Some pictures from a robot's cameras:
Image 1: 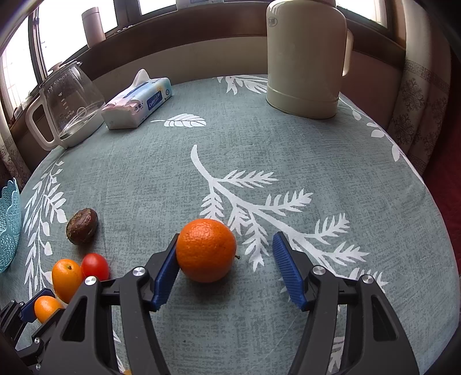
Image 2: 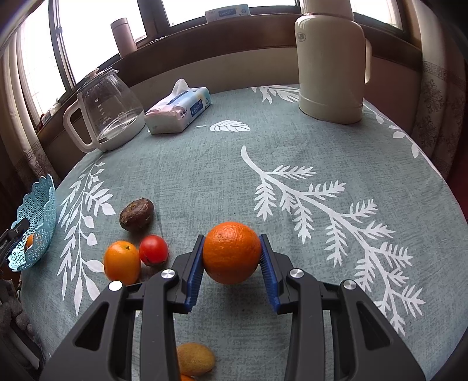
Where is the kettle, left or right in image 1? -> right
